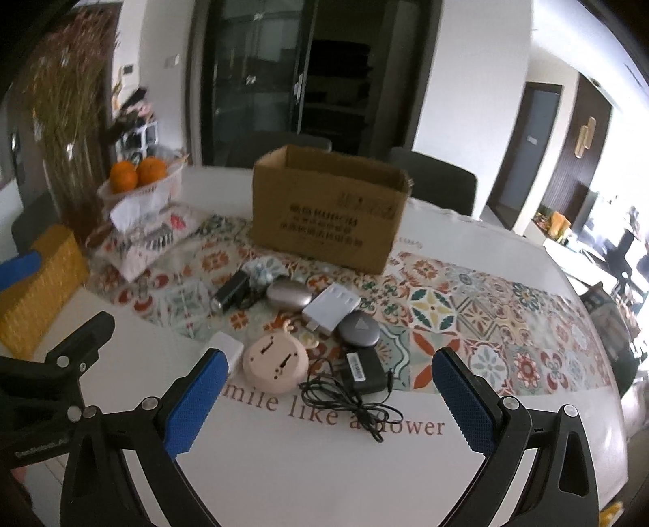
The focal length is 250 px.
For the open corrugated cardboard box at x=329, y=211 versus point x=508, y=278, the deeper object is point x=508, y=278.
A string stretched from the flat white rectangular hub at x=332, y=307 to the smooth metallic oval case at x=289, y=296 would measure 0.059 metres.
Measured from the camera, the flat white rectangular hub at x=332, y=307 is 0.334 metres away.
